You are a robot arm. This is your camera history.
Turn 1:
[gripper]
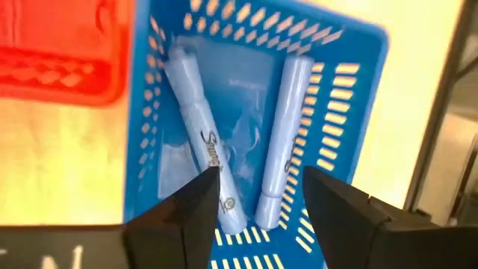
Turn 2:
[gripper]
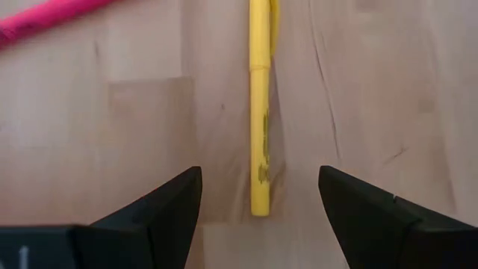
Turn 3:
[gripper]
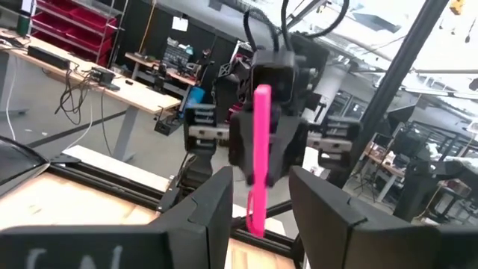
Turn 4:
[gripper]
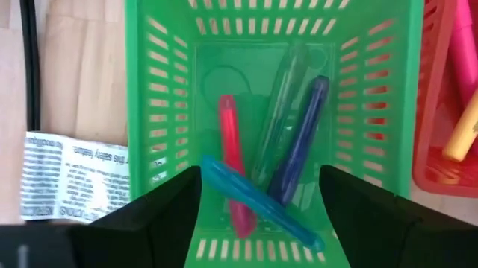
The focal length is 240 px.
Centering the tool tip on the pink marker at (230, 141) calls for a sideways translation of 1.7 cm left.
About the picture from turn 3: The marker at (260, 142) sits 5.9 cm from the gripper's fingertips.
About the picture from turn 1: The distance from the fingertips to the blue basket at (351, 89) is 7.0 cm.
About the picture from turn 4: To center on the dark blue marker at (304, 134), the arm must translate right.
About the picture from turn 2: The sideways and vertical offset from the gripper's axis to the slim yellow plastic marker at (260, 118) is 0.0 cm left and 2.1 cm up.
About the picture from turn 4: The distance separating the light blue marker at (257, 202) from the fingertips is 3.1 cm.
